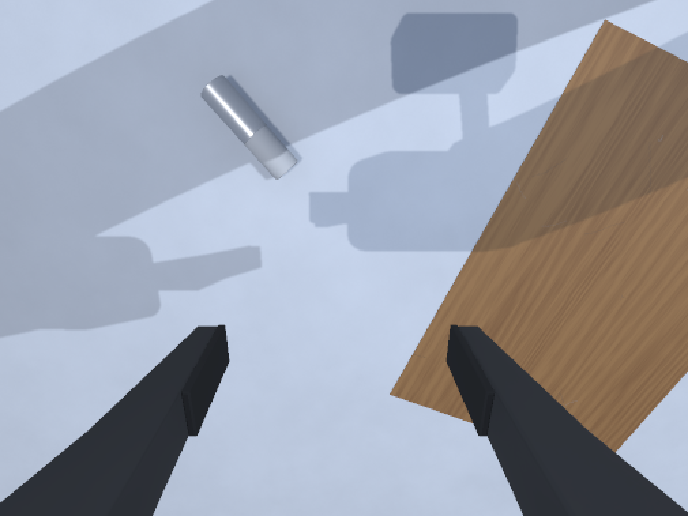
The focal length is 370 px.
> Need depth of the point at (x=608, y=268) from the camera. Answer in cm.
It's 26.9 centimeters away.
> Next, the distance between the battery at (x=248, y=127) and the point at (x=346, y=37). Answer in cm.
Around 7.8 centimeters.
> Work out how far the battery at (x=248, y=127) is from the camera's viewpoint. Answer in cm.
21.5 centimeters.
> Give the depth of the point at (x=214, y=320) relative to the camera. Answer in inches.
It's 11.2 inches away.
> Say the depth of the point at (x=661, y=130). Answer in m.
Looks like 0.234 meters.
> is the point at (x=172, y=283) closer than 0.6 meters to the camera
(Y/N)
Y
